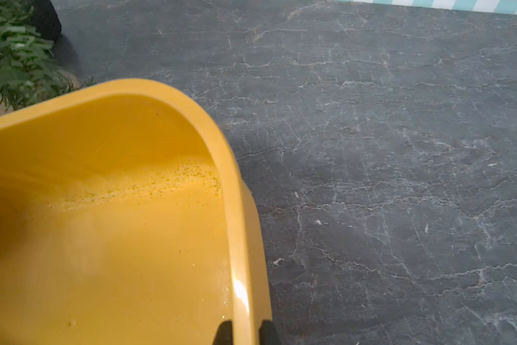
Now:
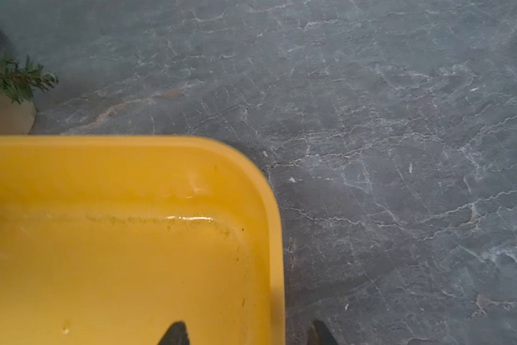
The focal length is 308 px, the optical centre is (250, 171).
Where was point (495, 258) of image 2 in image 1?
[497, 323]
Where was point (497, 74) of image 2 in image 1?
[515, 153]
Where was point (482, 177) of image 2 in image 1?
[492, 246]
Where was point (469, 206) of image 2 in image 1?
[477, 271]
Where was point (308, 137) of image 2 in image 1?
[335, 185]
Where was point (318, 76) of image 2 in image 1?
[349, 131]
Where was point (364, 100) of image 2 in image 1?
[389, 160]
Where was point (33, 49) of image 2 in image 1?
[102, 71]
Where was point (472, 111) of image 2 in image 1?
[488, 185]
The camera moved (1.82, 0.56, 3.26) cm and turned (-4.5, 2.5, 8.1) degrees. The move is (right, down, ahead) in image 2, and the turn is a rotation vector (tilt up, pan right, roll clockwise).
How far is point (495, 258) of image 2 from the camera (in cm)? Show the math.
Same point in image 1: (497, 323)
Lens distortion: small, but non-square pixels can throw off triangulation
Depth by eye ≈ 19.0 cm
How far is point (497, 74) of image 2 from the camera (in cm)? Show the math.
Same point in image 1: (515, 153)
Lens distortion: small, but non-square pixels can throw off triangulation
Depth by eye ≈ 26.8 cm
